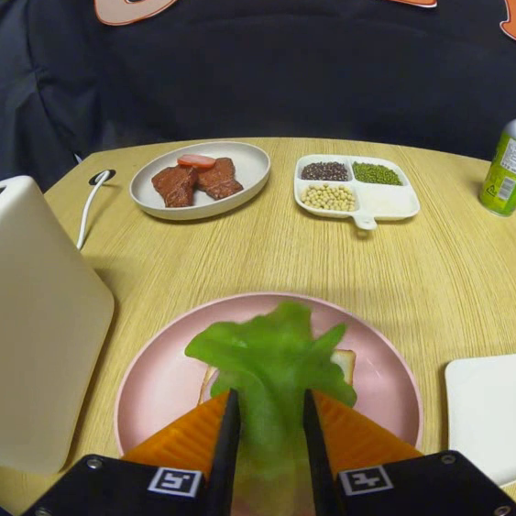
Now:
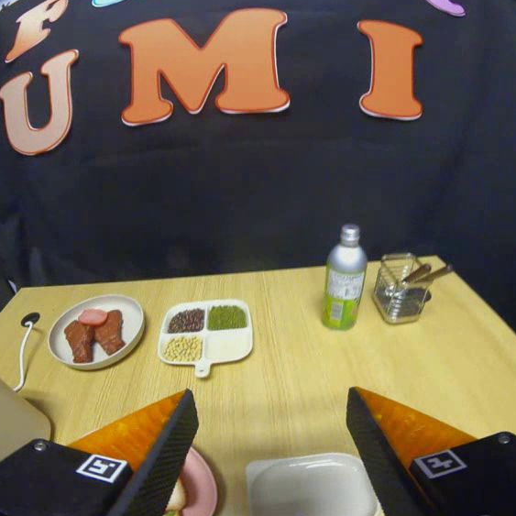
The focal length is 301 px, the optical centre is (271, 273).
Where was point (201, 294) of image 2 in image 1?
[334, 152]
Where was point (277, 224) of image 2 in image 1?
[415, 106]
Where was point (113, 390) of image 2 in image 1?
[223, 249]
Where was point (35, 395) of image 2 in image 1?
[96, 262]
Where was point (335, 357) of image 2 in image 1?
[505, 241]
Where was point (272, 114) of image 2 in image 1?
[420, 8]
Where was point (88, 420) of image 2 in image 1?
[180, 292]
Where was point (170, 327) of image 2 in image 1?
[305, 175]
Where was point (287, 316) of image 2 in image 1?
[441, 187]
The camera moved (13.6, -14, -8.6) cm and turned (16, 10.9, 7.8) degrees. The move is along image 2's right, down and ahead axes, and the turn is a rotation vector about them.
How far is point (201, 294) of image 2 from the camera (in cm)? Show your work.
In image 1: (334, 152)
Lens distortion: too large to triangulate
Estimated depth ≈ 60.4 cm
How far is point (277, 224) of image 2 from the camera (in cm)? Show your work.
In image 1: (415, 106)
Lens distortion: too large to triangulate
Estimated depth ≈ 70.8 cm
